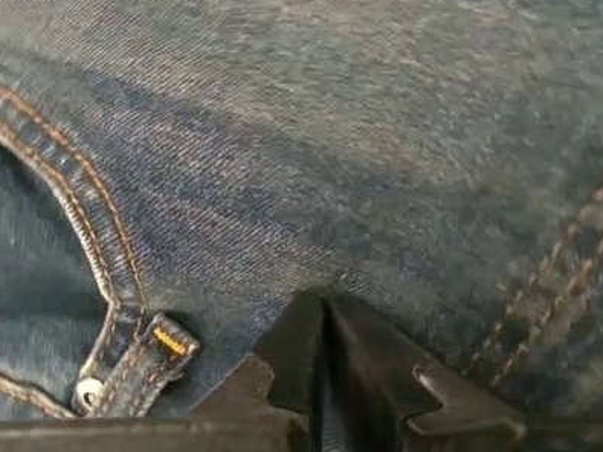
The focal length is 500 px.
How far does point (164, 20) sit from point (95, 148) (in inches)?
1.33

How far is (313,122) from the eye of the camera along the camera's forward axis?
0.346 feet

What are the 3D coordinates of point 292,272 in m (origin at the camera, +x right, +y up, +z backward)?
(-0.002, -0.010, -0.107)

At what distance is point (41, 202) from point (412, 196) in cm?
8.8

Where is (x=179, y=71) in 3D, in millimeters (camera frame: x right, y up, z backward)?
(-28, 35, -111)

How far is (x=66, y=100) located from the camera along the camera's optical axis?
11.7 centimetres

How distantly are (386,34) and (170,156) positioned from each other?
0.177 ft

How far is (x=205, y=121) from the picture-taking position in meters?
0.110

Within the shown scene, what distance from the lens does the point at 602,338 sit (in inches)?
3.68

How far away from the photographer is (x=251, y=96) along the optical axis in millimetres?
108

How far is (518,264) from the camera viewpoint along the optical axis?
9.7 cm

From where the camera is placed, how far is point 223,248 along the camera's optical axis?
0.110 metres

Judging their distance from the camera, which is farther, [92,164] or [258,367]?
[92,164]

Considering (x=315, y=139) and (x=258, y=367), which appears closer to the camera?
(x=258, y=367)

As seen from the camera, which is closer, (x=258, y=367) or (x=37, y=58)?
(x=258, y=367)

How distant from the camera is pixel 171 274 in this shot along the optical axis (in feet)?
0.369

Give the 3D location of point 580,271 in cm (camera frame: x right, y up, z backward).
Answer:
(5.3, -0.9, -9.5)

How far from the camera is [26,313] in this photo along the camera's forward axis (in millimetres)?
123

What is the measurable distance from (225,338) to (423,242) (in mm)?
48

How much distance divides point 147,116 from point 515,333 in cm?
9.1

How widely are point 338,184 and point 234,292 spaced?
33mm
